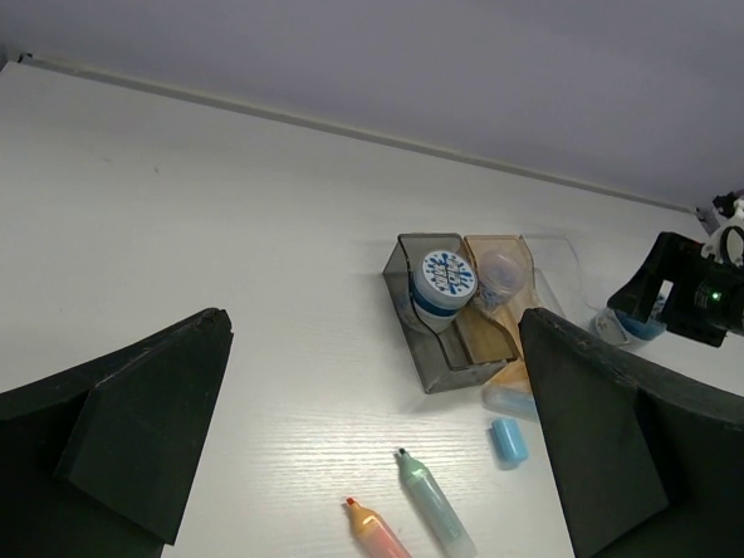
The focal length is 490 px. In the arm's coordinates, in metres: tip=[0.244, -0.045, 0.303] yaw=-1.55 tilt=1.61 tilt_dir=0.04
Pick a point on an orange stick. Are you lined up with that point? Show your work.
Orange stick: pixel (371, 527)
Spot straight below the gripper: (251, 536)
Offset right in the picture ~ 0.089 m
Offset up in the picture ~ 0.011 m
Picture right, in the arm's axes = (cos(yaw), sin(yaw)) = (cos(-1.55), sin(-1.55)) = (0.021, -1.000)
Picture up, in the arm's axes = (-sin(yaw), cos(yaw)) = (1.000, 0.021)
Move = offset right * picture right + offset up * picture up = 0.089 * (0.021, -1.000) + 0.011 * (1.000, 0.021) = (0.013, -0.089) m
Target = tip + move = (0.244, -0.045) + (0.013, -0.089) = (0.257, -0.134) m
Distance to move = sqrt(0.013**2 + (-0.089)**2) = 0.090 m
Lined up (within 0.02 m)? 0.090 >= 0.02, so no
